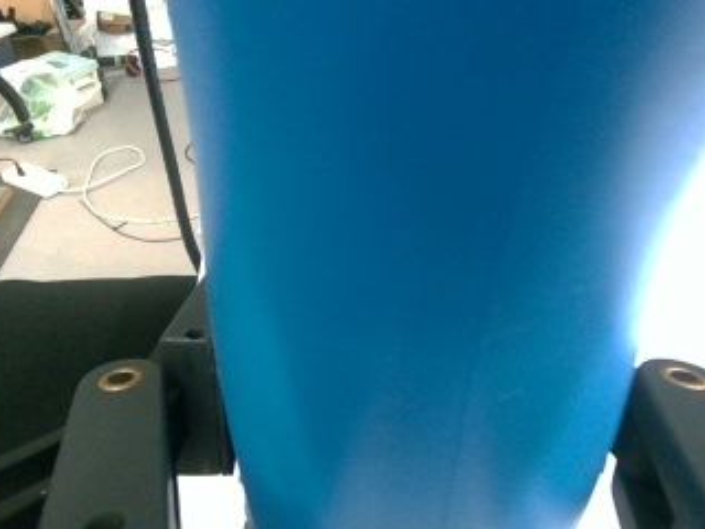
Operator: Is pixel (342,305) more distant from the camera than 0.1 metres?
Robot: nope
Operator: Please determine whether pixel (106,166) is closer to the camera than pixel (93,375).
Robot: nope
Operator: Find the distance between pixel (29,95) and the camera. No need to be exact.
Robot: about 2.67 metres
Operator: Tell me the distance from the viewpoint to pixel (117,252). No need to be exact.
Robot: about 1.74 metres
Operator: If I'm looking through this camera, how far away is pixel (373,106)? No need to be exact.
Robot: about 0.04 metres
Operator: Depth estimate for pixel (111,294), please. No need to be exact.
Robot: about 0.37 metres
